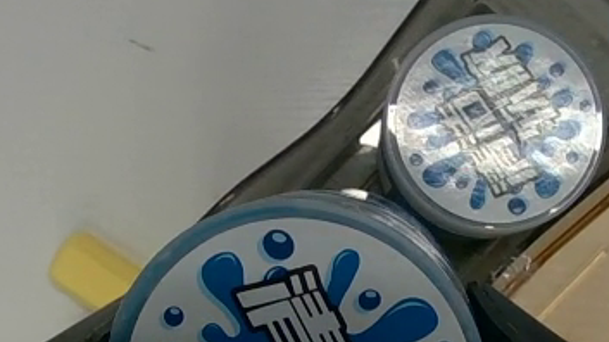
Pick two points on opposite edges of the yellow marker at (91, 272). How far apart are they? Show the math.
True span ≈ 2.4 cm
Opposite edges: (73, 298), (110, 246)
Span in the image = √((110 - 73)² + (298 - 246)²) = 64 px
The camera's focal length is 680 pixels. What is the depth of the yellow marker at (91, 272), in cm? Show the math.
Depth = focal length · true span / span in the image = 680 · 2.4 / 64 = 25.5 cm
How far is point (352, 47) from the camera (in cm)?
27.0
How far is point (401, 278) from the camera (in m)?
0.11
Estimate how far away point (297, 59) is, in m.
0.27
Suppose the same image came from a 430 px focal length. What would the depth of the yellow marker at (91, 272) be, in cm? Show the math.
Depth = focal length · true span / span in the image = 430 · 2.4 / 64 = 16.1 cm
